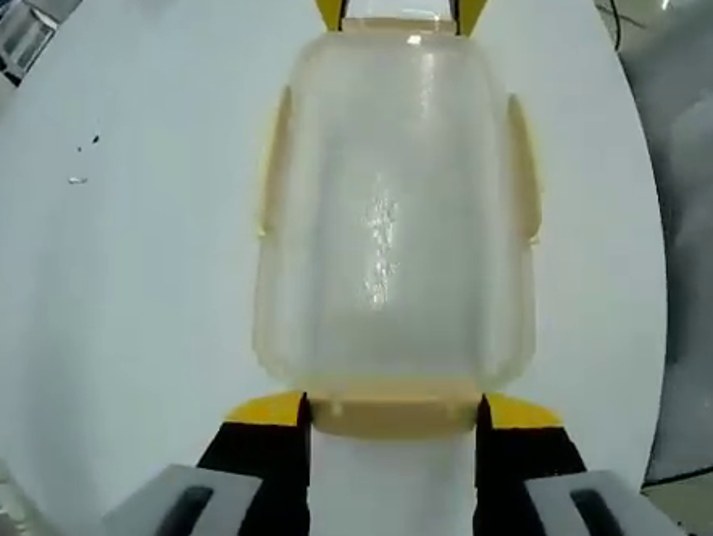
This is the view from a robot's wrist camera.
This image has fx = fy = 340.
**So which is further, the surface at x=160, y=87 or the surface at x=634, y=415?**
the surface at x=160, y=87

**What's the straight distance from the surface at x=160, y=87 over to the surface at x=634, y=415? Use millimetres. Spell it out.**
five hundred fifty-three millimetres

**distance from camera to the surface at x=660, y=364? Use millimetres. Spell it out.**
one hundred seventy-nine millimetres

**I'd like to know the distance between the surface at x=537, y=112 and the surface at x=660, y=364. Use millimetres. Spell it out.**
two hundred thirty-six millimetres

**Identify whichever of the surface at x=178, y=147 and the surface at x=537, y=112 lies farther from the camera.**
the surface at x=178, y=147

